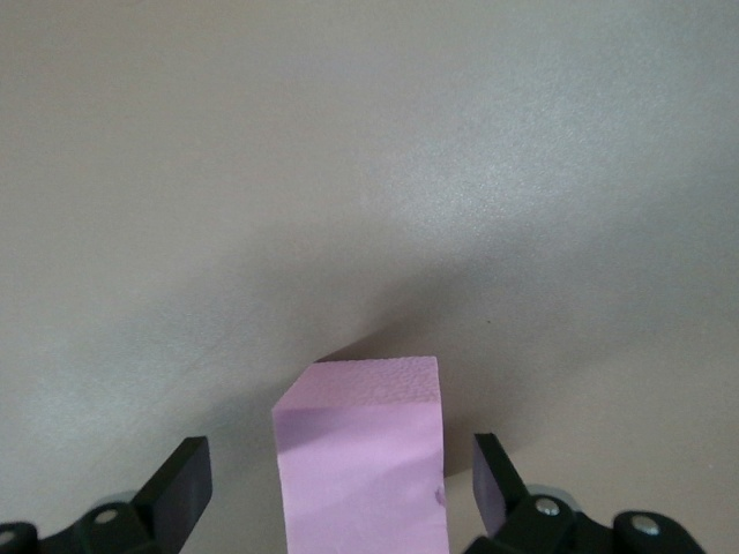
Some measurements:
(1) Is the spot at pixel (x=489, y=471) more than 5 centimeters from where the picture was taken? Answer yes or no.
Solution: Yes
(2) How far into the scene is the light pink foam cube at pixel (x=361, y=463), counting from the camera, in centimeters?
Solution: Approximately 14.9 centimeters
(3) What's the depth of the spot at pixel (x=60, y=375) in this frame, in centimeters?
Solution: Approximately 23.0 centimeters
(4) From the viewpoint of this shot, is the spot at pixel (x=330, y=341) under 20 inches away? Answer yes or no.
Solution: Yes
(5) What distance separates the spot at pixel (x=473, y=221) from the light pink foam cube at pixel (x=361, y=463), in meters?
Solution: Approximately 0.113 meters
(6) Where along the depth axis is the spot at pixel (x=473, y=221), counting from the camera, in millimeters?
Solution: Approximately 200 millimeters
